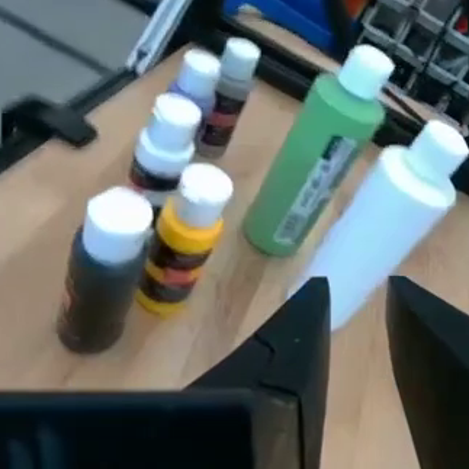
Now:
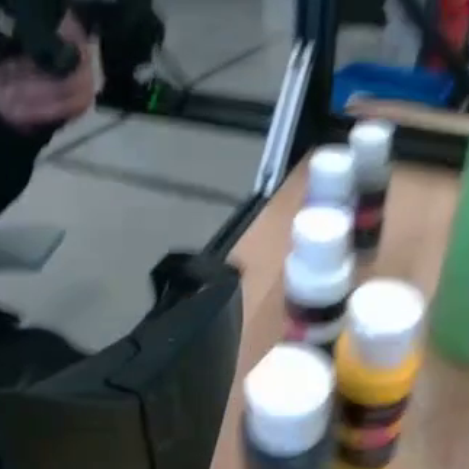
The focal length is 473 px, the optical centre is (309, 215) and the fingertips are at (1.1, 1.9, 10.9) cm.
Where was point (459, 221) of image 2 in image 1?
[287, 141]
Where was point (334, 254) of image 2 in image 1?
[182, 138]
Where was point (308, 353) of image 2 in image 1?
[141, 198]
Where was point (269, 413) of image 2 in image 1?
[98, 226]
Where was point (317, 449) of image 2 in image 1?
[129, 268]
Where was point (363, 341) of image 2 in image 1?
[184, 201]
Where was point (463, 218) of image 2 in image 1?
[290, 140]
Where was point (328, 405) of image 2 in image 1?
[145, 236]
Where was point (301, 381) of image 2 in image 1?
[129, 211]
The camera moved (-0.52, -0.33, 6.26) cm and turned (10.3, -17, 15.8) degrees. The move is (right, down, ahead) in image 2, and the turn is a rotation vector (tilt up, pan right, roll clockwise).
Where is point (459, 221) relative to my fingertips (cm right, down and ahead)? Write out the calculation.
Match in image 1: (287, 141)
Lens distortion: small
Without the rotation = (287, 141) rotated by (-10.3, 17, -15.8) degrees = (420, 215)
Disparity in x = 420 - 459 = -39 px
Pixels from centre = 420 - 309 = 111 px
Depth = (focal length * move right - pixels from centre * move ahead) / disparity = (473 * (-0.52) - 111 * 6.26) / (-39) = (-245.96 - 694.86) / (-39) = -940.82 / (-39) = 24.1 cm
Right of the camera = (x - centre x) * depth / focal length = (459 - 309) * 24.1 / 473 = 7.6 cm
Down from the camera = (y - centre y) * depth / focal length = (221 - 215) * 24.1 / 473 = 0.3 cm
From the fingertips = (right, down, depth) - fingertips = (7.6, 0.3, 24.1) - (1.1, 1.9, 10.9) = (6.5, -1.6, 13.2) cm
Is that point where the fingertips would close? no
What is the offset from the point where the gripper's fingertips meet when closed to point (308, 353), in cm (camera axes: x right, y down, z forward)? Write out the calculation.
Match in image 1: (141, 198)
Lens distortion: small
Without the rotation = (141, 198) rotated by (-10.3, 17, -15.8) degrees = (298, 308)
Disparity in y = 308 - 353 = -45 px
Pixels from centre = 308 - 215 = 93 px
Depth = (focal length * move down - pixels from centre * move ahead) / disparity = (473 * (-0.33) - 93 * 6.26) / (-45) = (-156.09 - 582.18) / (-45) = -738.27 / (-45) = 16.4 cm
Right of the camera = (x - centre x) * depth / focal length = (308 - 309) * 16.4 / 473 = 0.0 cm
Down from the camera = (y - centre y) * depth / focal length = (353 - 215) * 16.4 / 473 = 4.8 cm
From the fingertips = (right, down, depth) - fingertips = (0.0, 4.8, 16.4) - (1.1, 1.9, 10.9) = (-1.1, 2.9, 5.5) cm
Is that point where the fingertips would close? no
